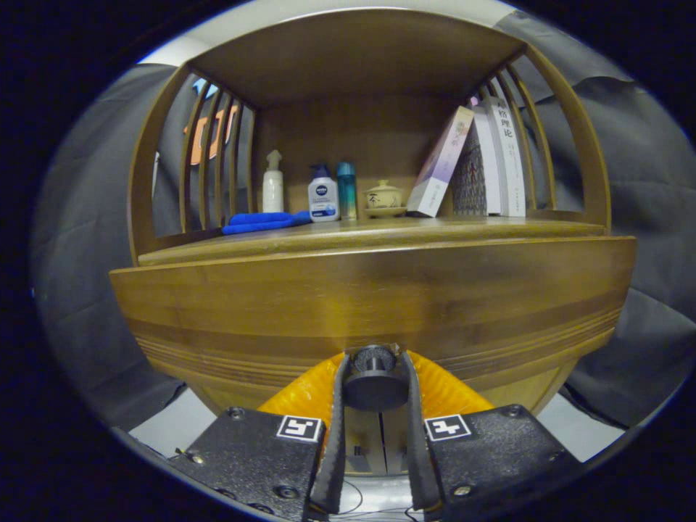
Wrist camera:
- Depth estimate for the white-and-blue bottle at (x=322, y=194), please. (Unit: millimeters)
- 455 millimeters
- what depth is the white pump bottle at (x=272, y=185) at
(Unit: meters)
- 0.453 meters
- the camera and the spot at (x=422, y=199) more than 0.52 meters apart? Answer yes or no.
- No
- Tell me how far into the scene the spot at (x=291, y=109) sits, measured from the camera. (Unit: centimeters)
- 44.4 centimeters
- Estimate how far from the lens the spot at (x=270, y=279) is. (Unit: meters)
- 0.134 meters
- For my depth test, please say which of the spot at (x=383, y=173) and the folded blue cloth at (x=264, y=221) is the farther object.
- The spot at (x=383, y=173)
